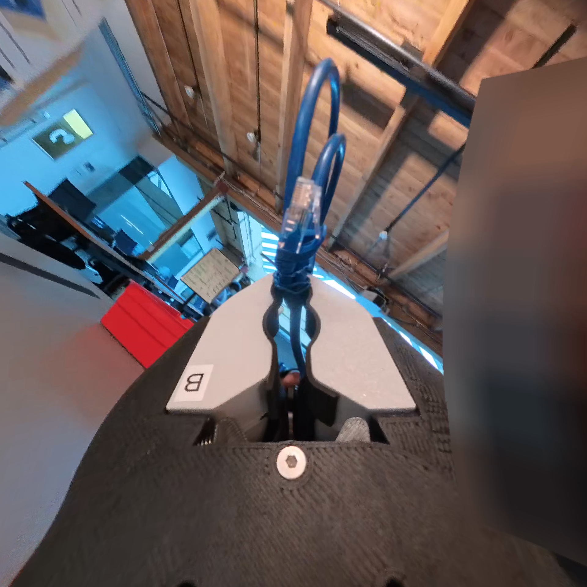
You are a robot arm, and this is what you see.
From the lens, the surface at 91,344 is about 39.0 cm away.
